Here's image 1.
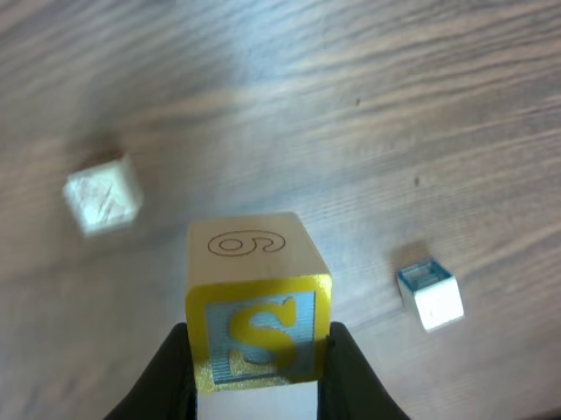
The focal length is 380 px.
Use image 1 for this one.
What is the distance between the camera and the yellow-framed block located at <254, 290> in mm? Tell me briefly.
It's about 74 mm away.
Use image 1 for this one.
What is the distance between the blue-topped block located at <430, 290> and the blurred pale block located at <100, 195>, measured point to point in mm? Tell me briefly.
Estimated: 218 mm.
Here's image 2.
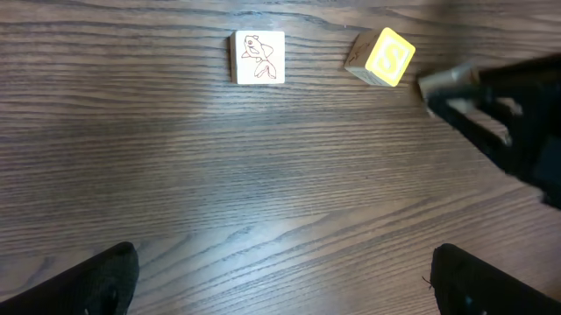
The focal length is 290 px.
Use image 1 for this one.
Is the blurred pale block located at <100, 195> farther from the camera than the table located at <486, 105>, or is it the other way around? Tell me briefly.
The table, I'd say.
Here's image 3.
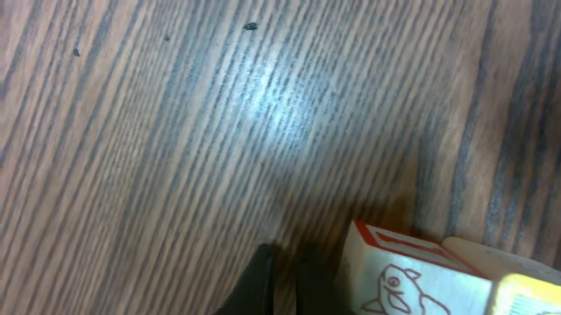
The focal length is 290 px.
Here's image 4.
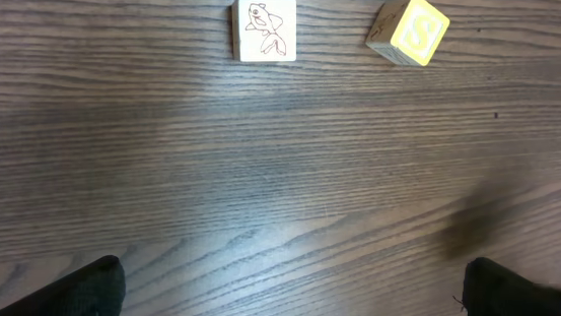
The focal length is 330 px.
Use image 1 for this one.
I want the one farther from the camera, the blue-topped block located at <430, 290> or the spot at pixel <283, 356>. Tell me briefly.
The blue-topped block located at <430, 290> is farther.
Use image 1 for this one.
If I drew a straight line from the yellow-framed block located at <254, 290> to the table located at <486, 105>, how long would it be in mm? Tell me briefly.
Around 242 mm, point to point.
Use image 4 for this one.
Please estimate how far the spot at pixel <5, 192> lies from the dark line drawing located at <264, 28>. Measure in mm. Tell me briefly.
My estimate is 169 mm.
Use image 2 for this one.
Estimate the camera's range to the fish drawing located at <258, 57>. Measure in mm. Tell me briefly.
Estimated at 167 mm.
